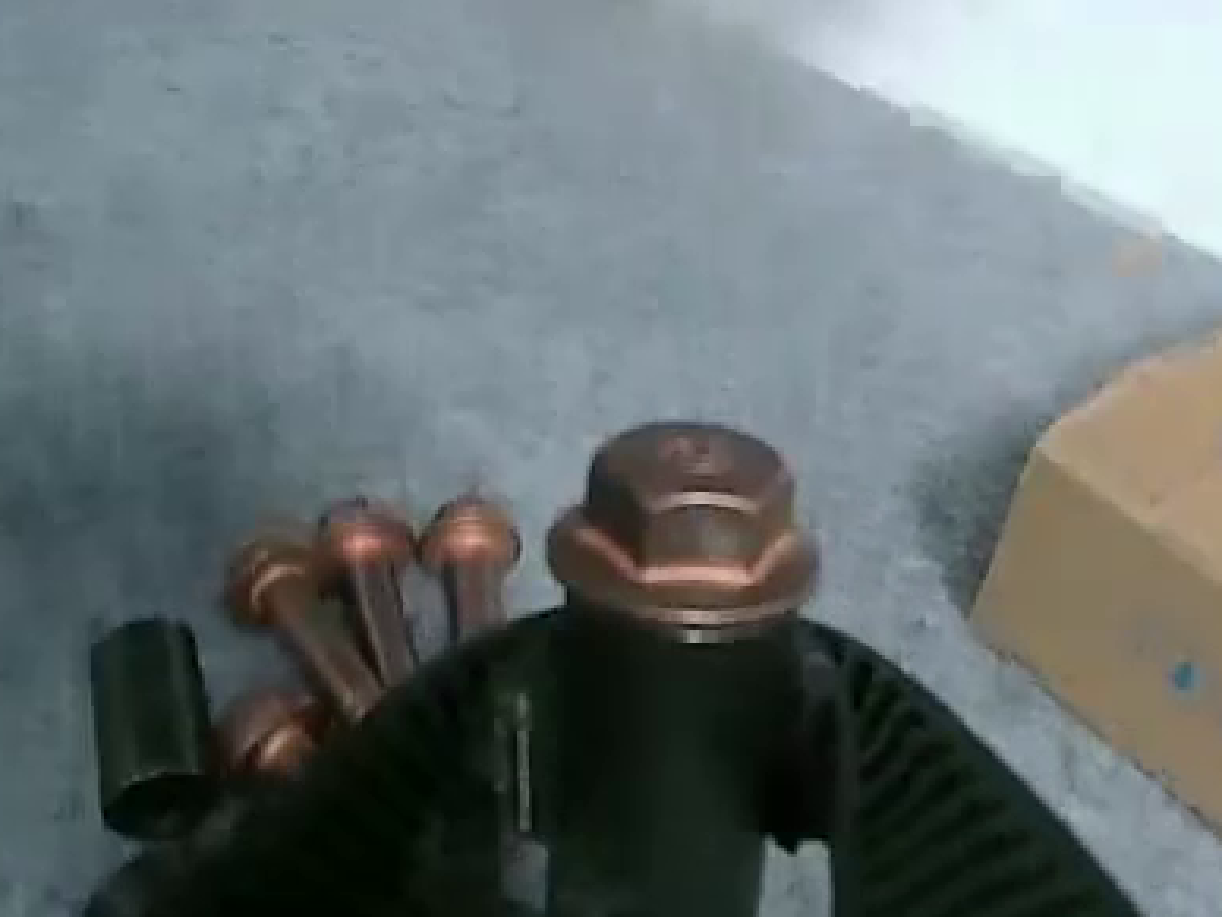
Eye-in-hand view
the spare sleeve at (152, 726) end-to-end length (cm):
3.9
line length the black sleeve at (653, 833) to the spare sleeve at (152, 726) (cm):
15.5
